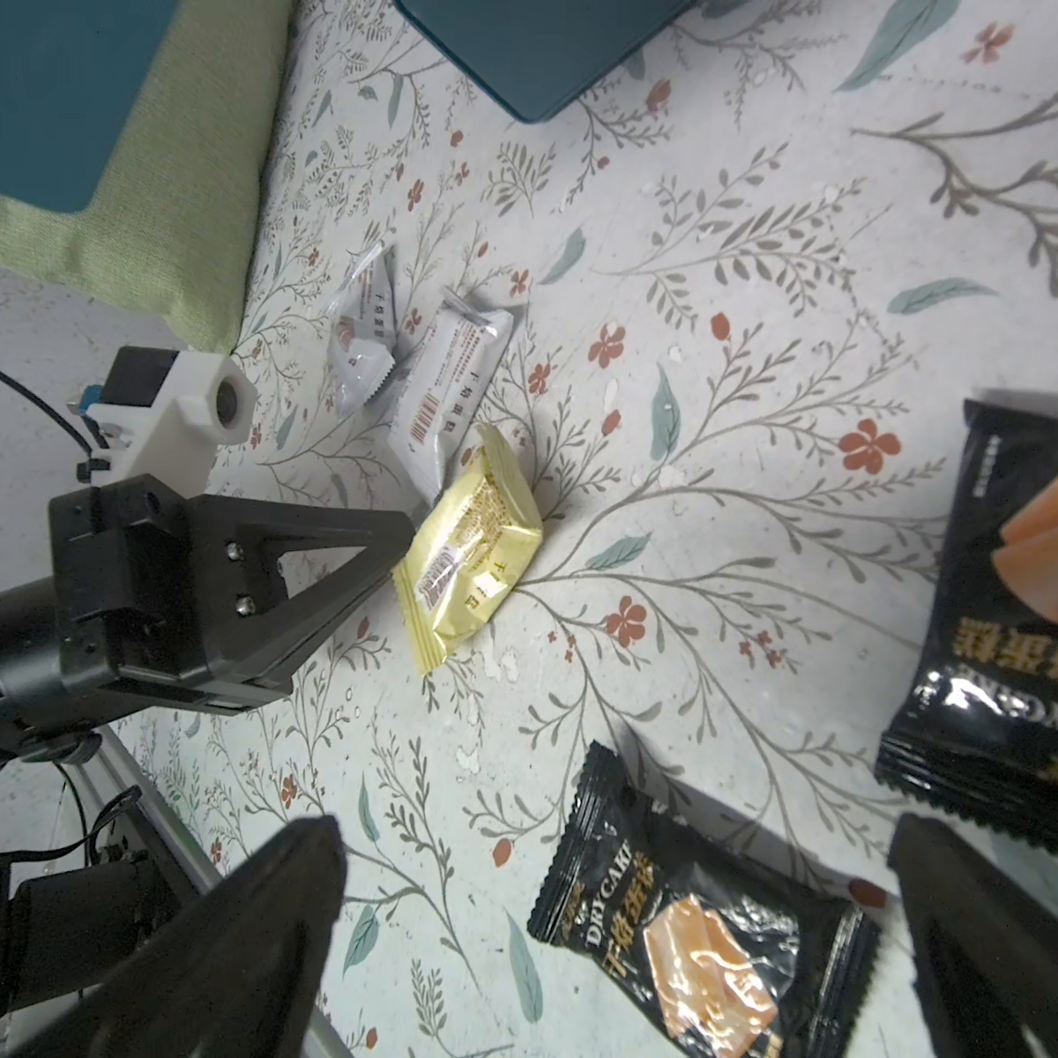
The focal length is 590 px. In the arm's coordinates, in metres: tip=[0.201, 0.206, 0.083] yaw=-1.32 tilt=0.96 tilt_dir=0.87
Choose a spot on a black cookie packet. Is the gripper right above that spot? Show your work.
Black cookie packet: pixel (1031, 740)
Going straight down, the gripper lands at: (808, 797)
Error right in the image ≈ 0.052 m
Error up in the image ≈ 0.017 m
Image right, in the arm's axes = (cos(yaw), sin(yaw)) = (cos(-1.32), sin(-1.32)) = (0.248, -0.969)
Image up, in the arm's axes = (-sin(yaw), cos(yaw)) = (0.969, 0.248)
Move = error right × image right + error up × image up = 0.052 × (0.248, -0.969) + 0.017 × (0.969, 0.248) = (0.029, -0.046) m
Target = tip + move = (0.201, 0.206) + (0.029, -0.046) = (0.230, 0.160) m
Length of the move = √(0.029² + (-0.046)²) = 0.054 m
Lined up (within 0.02 m)? 0.054 ≥ 0.02, so no
